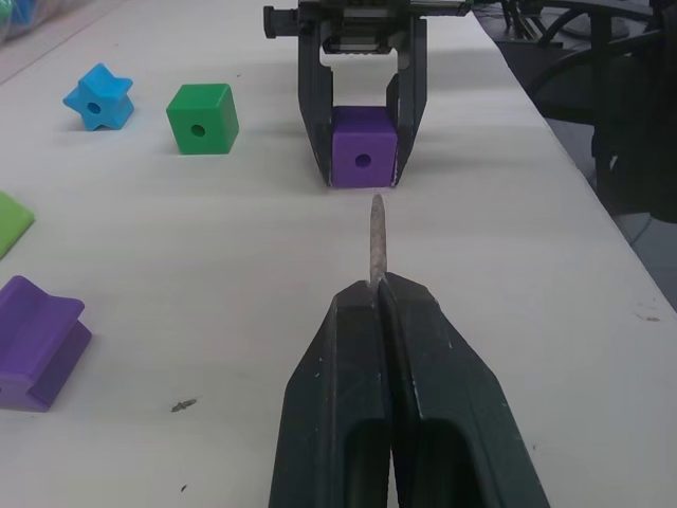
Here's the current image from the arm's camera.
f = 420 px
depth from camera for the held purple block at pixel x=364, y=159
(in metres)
around 0.20 metres
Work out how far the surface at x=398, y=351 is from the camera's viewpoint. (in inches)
around 3 inches
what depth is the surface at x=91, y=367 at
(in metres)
around 0.14 metres
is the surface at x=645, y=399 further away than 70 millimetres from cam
yes
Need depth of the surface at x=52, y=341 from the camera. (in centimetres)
around 13 centimetres
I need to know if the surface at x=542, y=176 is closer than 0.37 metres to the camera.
yes
